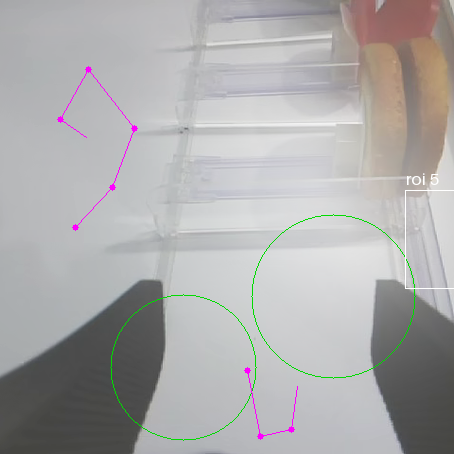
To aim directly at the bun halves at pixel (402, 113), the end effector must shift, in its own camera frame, up.
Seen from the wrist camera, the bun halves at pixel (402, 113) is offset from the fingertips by 7.6 cm to the right.
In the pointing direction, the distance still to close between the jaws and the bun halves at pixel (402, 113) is 15.7 cm.
